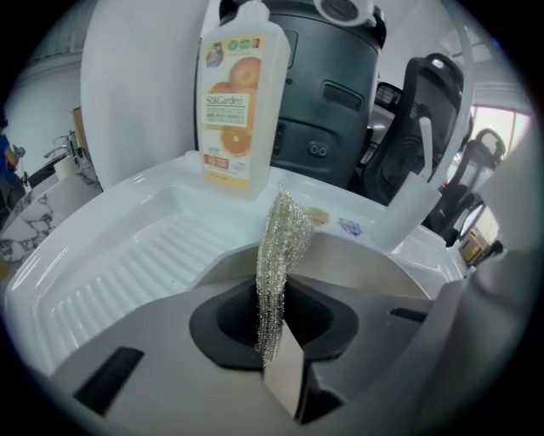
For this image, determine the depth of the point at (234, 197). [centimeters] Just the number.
18.6

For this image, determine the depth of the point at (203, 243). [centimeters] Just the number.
17.4

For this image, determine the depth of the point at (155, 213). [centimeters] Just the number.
17.2

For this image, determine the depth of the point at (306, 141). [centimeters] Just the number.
31.9

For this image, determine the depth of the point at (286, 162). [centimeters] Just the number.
36.1

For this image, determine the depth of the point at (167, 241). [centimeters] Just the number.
16.1

